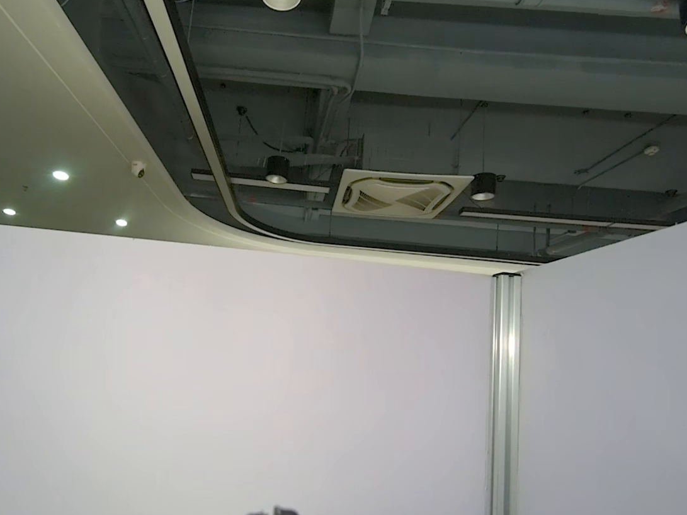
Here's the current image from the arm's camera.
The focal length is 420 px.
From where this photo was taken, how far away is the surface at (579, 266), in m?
It's about 0.59 m away.
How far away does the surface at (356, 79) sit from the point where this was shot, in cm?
265 cm from the camera.
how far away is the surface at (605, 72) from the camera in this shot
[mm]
The surface at (605, 72) sits about 2660 mm away.
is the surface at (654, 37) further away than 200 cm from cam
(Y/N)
Y
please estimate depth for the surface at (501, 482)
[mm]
Depth: 644 mm.
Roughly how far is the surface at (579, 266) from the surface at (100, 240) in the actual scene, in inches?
My estimate is 27 in.
